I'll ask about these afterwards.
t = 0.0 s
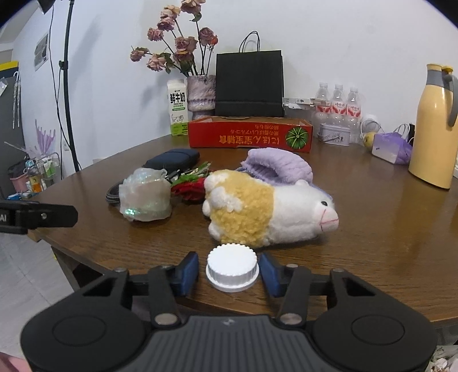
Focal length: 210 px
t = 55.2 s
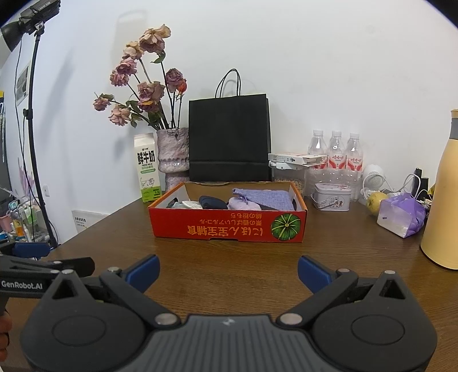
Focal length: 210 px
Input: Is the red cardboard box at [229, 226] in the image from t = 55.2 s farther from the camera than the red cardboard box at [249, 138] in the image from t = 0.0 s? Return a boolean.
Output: False
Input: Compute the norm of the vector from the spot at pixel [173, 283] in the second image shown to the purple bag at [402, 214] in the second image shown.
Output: 50.8 cm.
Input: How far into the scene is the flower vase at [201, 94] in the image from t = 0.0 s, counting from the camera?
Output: 73.1 cm.
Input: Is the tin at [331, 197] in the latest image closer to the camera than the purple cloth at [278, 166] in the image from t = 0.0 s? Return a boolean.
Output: False
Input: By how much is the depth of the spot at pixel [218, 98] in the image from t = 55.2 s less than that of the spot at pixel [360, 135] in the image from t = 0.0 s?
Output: 8.8 cm.
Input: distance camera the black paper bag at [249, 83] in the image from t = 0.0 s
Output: 66.9 cm.
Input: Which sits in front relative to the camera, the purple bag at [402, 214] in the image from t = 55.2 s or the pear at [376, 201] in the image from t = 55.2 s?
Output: The purple bag.
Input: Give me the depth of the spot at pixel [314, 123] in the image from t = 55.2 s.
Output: 61.6 cm.
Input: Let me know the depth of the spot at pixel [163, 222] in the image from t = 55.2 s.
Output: 43.8 cm.
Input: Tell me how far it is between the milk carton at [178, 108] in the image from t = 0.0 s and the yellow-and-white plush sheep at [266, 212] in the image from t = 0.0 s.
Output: 74.3 cm.
